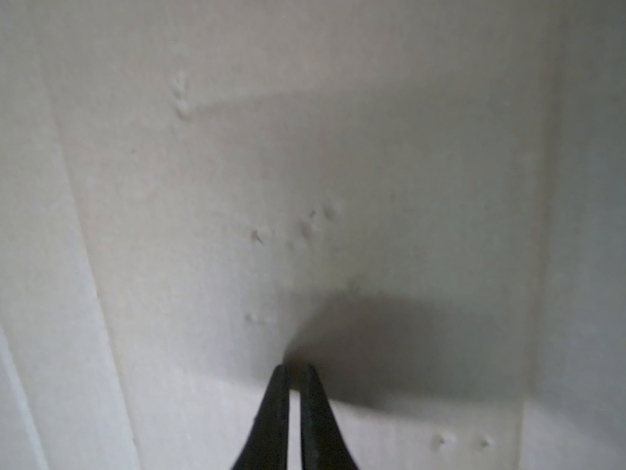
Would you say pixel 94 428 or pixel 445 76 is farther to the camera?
pixel 94 428

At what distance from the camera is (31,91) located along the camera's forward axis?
8.4cm

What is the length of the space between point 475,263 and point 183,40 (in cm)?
10.9

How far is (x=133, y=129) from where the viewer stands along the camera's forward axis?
8.4cm

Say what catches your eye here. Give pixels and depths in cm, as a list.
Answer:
- paper box (217, 182): 8.5 cm

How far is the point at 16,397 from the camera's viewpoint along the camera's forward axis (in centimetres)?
11.6

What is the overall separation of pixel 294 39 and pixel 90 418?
0.167m

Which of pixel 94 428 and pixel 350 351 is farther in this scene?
pixel 94 428

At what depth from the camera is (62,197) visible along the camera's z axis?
3.60 inches

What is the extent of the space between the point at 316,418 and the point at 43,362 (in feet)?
0.418

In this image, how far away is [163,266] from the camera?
0.094m

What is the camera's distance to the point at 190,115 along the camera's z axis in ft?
0.266

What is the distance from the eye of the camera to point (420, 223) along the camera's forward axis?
8.3cm

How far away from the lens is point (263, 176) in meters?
0.084

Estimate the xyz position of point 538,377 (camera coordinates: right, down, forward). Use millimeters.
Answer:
(71, 42, 90)

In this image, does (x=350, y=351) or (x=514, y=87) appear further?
(x=350, y=351)

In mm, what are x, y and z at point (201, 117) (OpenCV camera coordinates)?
(-36, -35, 81)

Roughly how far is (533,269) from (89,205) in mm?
149
